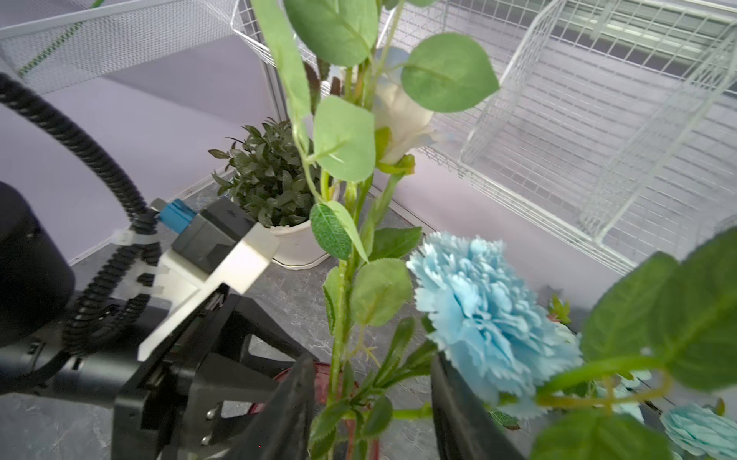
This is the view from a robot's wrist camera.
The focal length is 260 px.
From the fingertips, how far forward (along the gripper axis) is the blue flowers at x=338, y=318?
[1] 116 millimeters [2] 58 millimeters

2

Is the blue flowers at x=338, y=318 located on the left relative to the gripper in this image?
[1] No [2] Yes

2

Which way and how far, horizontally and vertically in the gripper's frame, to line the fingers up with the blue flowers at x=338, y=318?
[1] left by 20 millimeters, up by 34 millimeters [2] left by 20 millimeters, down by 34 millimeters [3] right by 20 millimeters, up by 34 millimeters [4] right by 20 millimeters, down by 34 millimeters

2

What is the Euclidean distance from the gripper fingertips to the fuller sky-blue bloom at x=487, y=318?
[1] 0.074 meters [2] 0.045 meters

2

